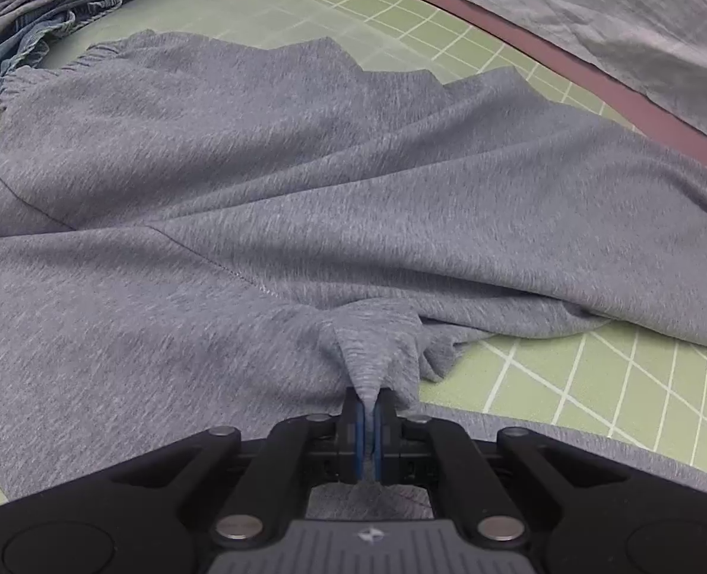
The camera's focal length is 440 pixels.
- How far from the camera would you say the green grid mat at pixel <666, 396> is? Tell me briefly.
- From the viewpoint of this photo, the green grid mat at pixel <666, 396> is 22.7cm away.
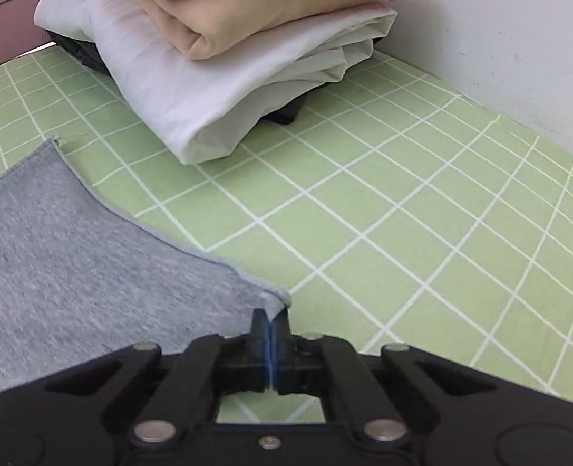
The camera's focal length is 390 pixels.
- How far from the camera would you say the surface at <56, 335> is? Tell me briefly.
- From the viewpoint of this photo, the surface at <56, 335> is 15.8cm away.
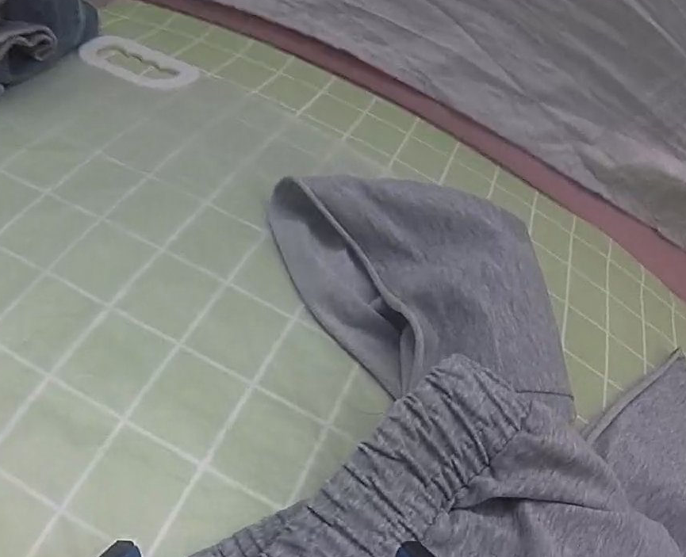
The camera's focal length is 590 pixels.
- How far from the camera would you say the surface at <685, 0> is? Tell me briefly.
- From the viewpoint of this photo, the surface at <685, 0> is 36.8cm away.
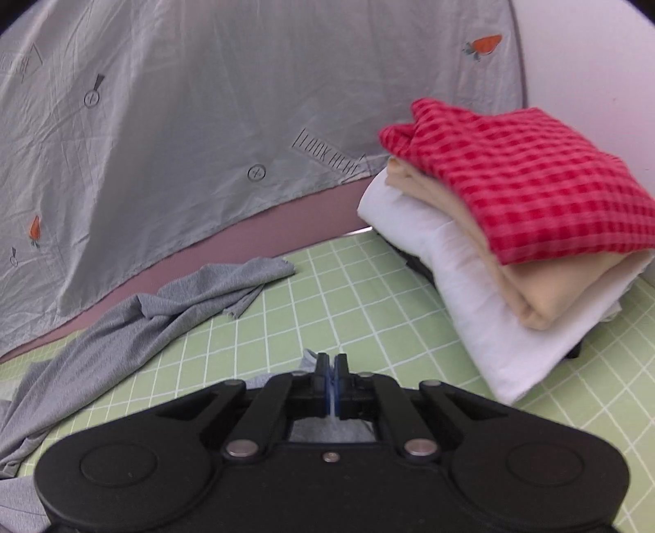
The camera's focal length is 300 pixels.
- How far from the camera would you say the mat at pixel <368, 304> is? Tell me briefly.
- From the viewpoint of this photo, the mat at pixel <368, 304> is 34.5cm away.
